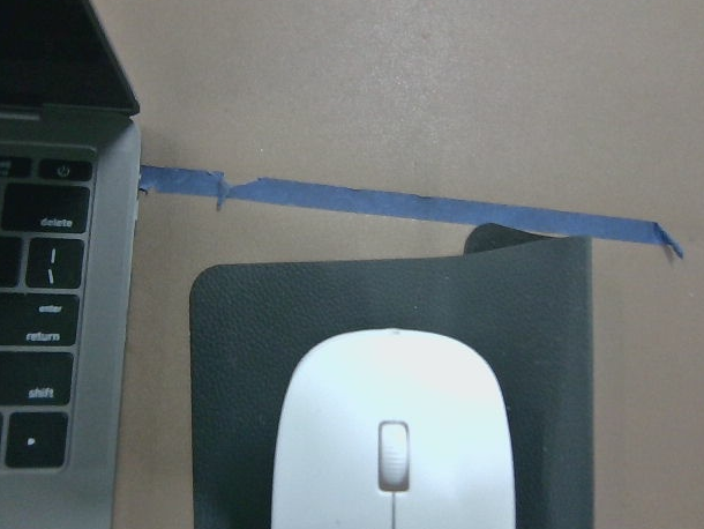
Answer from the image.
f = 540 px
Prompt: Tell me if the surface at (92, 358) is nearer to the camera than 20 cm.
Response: yes

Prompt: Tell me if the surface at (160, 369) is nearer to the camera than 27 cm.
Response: yes

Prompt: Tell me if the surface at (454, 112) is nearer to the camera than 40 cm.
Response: yes

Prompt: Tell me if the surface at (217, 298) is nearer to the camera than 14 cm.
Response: no

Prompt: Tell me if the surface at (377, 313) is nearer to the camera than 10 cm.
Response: no

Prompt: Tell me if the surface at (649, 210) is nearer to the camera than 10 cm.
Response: no

